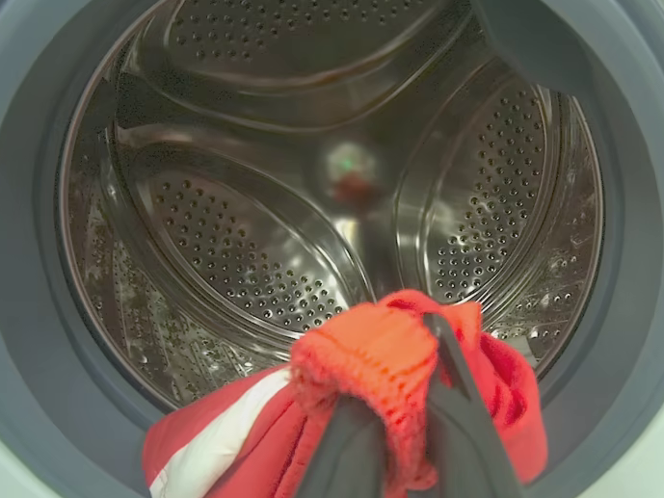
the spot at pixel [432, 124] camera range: 49.5 cm.
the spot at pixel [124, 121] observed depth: 53.0 cm.
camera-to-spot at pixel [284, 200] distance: 55.8 cm.
